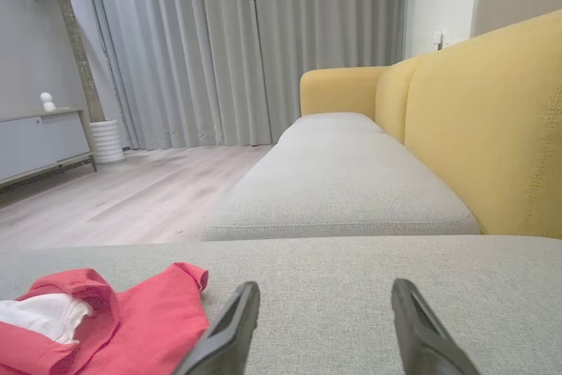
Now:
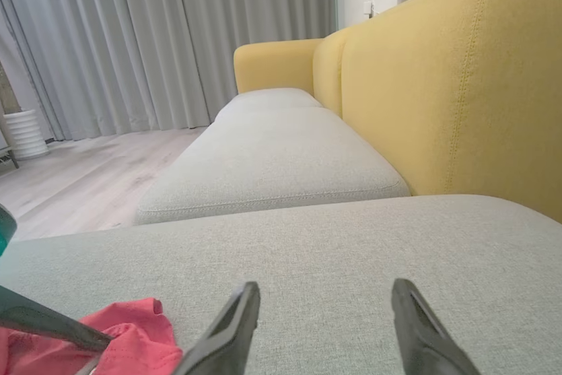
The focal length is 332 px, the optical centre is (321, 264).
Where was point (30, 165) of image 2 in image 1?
[107, 169]
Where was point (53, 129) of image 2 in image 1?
[130, 139]
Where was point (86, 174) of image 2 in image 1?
[155, 182]
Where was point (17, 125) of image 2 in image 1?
[100, 133]
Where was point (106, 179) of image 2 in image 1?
[173, 188]
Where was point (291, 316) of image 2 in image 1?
[367, 362]
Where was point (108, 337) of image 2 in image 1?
hidden
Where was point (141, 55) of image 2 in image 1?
[215, 76]
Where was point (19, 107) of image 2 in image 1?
[103, 117]
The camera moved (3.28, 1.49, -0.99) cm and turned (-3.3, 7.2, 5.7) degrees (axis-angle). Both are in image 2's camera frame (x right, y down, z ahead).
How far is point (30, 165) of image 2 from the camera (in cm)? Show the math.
Same point in image 1: (107, 169)
Lens distortion: too large to triangulate
Depth ~ 252.0 cm
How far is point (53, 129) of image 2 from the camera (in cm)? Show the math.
Same point in image 1: (130, 139)
Lens distortion: too large to triangulate
Depth ~ 328.4 cm
